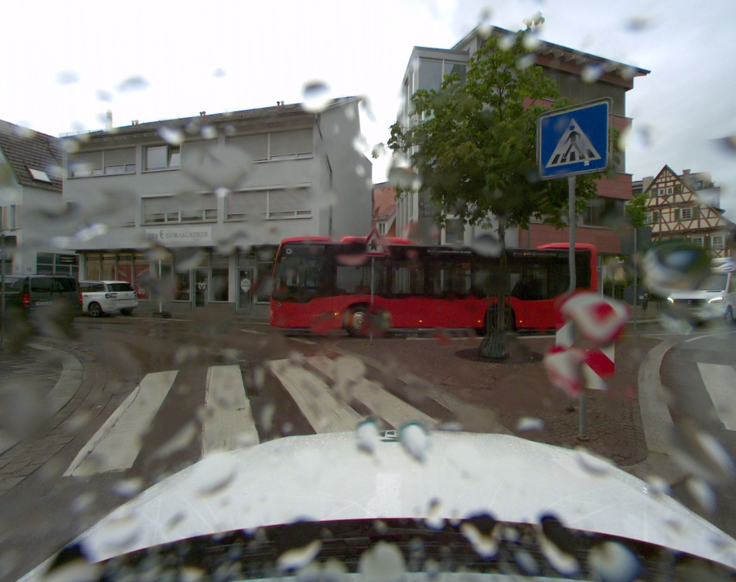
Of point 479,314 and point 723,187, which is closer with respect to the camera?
point 479,314

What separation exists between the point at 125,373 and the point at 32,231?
2383cm

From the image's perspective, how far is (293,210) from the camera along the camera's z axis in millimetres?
18016

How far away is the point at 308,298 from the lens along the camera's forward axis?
11.5 m

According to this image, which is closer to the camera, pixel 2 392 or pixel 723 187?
pixel 2 392

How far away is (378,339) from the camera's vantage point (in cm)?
1043

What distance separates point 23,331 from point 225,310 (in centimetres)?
784

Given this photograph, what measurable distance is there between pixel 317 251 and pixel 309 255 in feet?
0.85

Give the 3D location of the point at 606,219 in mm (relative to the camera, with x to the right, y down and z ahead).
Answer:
(13507, -4008, 20787)

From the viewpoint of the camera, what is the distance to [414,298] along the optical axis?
31.8 feet

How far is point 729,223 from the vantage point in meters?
33.0

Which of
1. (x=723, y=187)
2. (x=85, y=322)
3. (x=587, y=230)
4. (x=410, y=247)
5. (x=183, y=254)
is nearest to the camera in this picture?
(x=410, y=247)

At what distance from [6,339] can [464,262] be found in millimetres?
13065

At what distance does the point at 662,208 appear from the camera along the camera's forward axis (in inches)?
1456

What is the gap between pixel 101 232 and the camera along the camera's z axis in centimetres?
2123

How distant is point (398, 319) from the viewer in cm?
1174

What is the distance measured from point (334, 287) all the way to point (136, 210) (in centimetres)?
1470

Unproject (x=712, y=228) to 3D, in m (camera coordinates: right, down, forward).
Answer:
(32.45, -5.80, 34.04)

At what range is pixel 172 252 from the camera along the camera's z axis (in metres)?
21.1

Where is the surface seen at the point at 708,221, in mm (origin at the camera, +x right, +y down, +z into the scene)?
(32118, -6501, 34144)

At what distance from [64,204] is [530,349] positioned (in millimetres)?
26353

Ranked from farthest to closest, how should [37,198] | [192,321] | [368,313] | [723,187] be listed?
[723,187] → [37,198] → [192,321] → [368,313]

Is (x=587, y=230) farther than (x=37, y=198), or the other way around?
(x=37, y=198)
